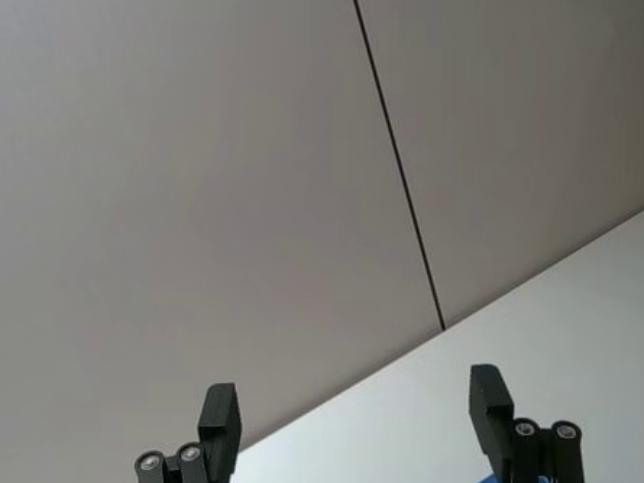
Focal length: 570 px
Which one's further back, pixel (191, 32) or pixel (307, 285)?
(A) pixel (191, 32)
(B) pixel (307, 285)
(B) pixel (307, 285)
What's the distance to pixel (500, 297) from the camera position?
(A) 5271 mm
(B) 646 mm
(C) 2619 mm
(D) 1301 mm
(B) 646 mm
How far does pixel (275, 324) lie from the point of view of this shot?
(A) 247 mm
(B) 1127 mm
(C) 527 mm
(C) 527 mm
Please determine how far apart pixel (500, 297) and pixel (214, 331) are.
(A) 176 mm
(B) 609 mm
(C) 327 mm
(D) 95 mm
(C) 327 mm
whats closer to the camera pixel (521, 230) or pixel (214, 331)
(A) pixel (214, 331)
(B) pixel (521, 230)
(A) pixel (214, 331)
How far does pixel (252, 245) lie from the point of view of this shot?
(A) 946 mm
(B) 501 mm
(B) 501 mm
